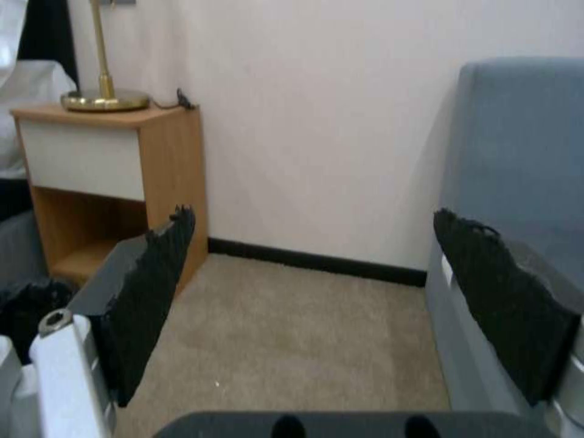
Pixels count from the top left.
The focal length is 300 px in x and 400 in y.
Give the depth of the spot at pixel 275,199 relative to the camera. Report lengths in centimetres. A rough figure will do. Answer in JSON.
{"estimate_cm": 109}

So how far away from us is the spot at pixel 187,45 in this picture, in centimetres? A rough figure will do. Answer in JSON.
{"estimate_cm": 101}

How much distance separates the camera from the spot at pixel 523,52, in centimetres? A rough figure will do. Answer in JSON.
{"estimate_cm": 82}

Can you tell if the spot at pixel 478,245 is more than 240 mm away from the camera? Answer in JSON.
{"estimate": false}

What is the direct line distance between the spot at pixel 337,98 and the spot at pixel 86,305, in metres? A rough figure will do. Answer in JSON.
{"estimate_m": 0.95}

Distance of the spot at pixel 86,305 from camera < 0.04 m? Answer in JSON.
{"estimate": false}

